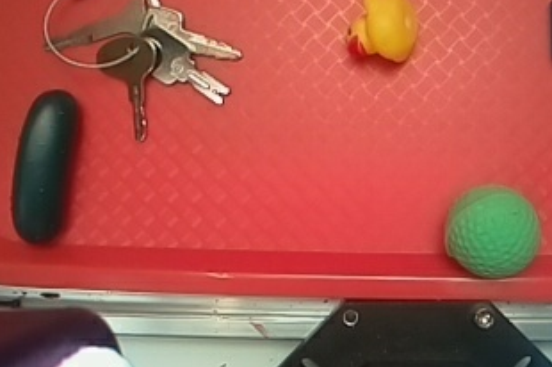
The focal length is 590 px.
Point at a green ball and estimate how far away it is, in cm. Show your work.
Location: (488, 232)
Edges: (446, 232), (540, 232)
Span in the image = 540 - 446 = 94 px
True span ~ 4.2 cm
Depth = focal length * true span / span in the image = 590 * 4.2 / 94 = 26.4 cm
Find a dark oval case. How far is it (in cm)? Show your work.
Location: (47, 164)
Edges: (32, 243), (55, 91)
Span in the image = sqrt((55 - 32)**2 + (243 - 91)**2) = 154 px
True span ~ 7.3 cm
Depth = focal length * true span / span in the image = 590 * 7.3 / 154 = 28.0 cm
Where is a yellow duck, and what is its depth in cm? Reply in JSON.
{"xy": [383, 29], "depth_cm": 26.7}
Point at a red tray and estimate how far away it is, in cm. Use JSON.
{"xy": [275, 179], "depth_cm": 29.0}
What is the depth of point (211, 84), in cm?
29.1
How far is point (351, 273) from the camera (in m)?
0.27
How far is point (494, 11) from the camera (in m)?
0.29
